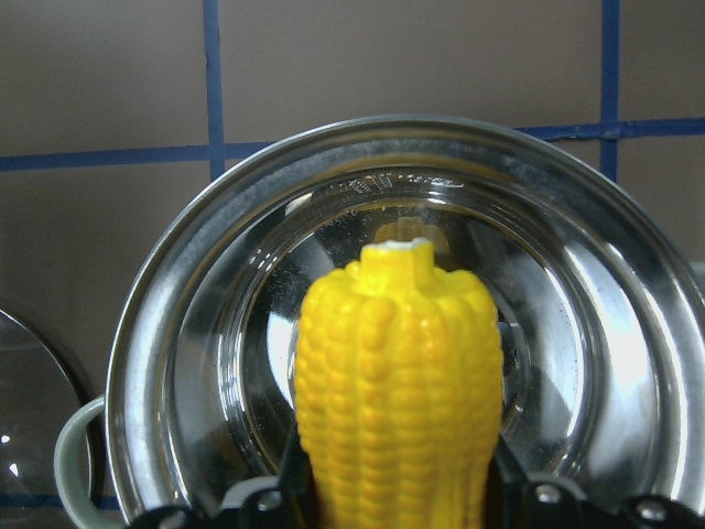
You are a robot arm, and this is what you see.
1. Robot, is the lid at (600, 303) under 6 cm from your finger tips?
No
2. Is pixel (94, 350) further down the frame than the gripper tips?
No
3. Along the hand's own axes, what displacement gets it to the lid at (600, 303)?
9.4 cm to the right / 3.5 cm up / 6.5 cm forward
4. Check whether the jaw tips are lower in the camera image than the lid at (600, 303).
Yes
